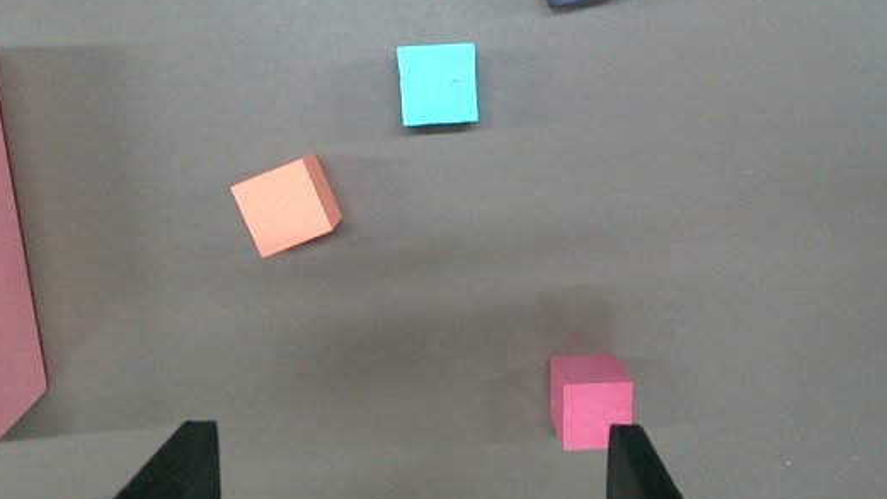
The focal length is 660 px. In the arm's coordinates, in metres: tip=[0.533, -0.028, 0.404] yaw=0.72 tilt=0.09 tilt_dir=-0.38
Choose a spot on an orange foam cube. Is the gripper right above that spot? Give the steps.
Orange foam cube: pixel (288, 203)
Where the gripper would land: (426, 183)
Gap right in the image ≈ -0.105 m
Gap up in the image ≈ -0.003 m
Image right, in the arm's axes = (cos(yaw), sin(yaw)) = (cos(0.72), sin(0.72)) = (0.752, 0.659)
Image up, in the arm's axes = (-sin(yaw), cos(yaw)) = (-0.659, 0.752)
Move = gap right × image right + gap up × image up = -0.105 × (0.752, 0.659) + (-0.003) × (-0.659, 0.752) = (-0.077, -0.071) m
New position = tip + move = (0.533, -0.028) + (-0.077, -0.071) = (0.456, -0.099) m
Distance to move = √((-0.077)² + (-0.071)²) = 0.105 m
Lined up (within 0.02 m)? 0.105 ≥ 0.02, so no
